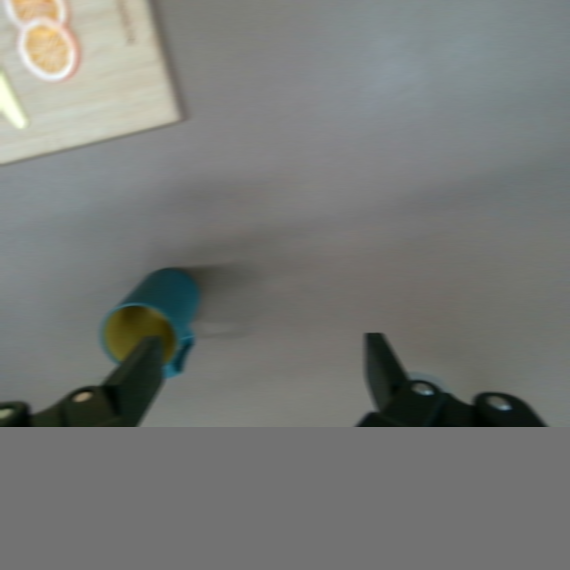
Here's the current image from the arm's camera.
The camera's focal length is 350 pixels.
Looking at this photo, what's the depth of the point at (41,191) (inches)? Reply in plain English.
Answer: I'd estimate 15.9 inches.
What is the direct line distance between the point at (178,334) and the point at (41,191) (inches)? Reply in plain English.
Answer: Around 9.5 inches, point to point.
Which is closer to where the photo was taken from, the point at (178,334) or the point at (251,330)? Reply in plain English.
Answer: The point at (178,334) is in front.
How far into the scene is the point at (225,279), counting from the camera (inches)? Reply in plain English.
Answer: Maybe 16.8 inches.
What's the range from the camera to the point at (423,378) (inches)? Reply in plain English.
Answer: The depth is 18.0 inches.
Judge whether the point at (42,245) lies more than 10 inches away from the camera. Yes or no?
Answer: Yes
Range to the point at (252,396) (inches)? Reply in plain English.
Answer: That's 18.5 inches.
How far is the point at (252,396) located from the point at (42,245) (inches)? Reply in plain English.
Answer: About 13.1 inches, straight-line.
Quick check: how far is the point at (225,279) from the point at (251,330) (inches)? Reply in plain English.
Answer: About 3.0 inches, straight-line.
